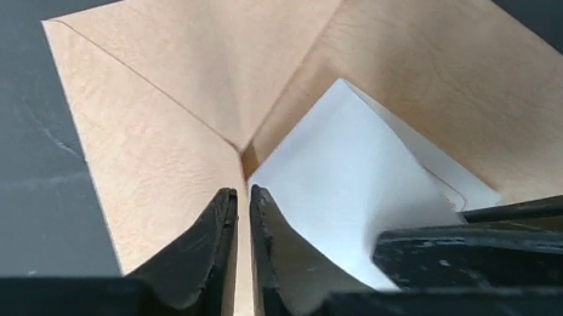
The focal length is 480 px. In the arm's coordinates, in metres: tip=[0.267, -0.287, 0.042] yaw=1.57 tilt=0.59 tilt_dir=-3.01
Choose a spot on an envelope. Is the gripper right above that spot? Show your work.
Envelope: at (188, 80)
Spot straight below the gripper: (249, 171)
Error right in the picture ~ -0.022 m
Error up in the picture ~ 0.033 m
Picture right, in the arm's axes = (cos(yaw), sin(yaw)) = (cos(1.57), sin(1.57)) = (0.001, 1.000)
Picture up, in the arm's axes = (-sin(yaw), cos(yaw)) = (-1.000, 0.001)
Move = error right * picture right + error up * picture up = -0.022 * (0.001, 1.000) + 0.033 * (-1.000, 0.001) = (-0.033, -0.022) m
New position = tip + move = (0.267, -0.287) + (-0.033, -0.022) = (0.234, -0.309) m
Distance to move = sqrt((-0.033)**2 + (-0.022)**2) = 0.040 m
Lined up (within 0.02 m)? 0.040 >= 0.02, so no
